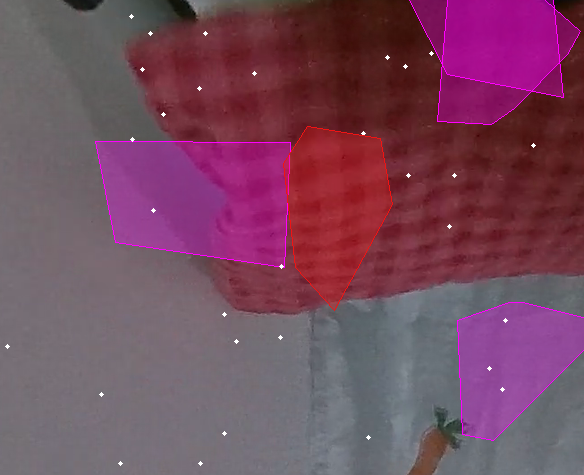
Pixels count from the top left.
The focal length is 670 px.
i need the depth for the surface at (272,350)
15.8 in
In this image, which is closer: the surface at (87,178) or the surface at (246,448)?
The surface at (87,178)
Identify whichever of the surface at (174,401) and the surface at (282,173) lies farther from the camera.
The surface at (174,401)
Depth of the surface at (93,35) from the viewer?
11.6 in
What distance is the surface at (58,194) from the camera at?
10.4 in
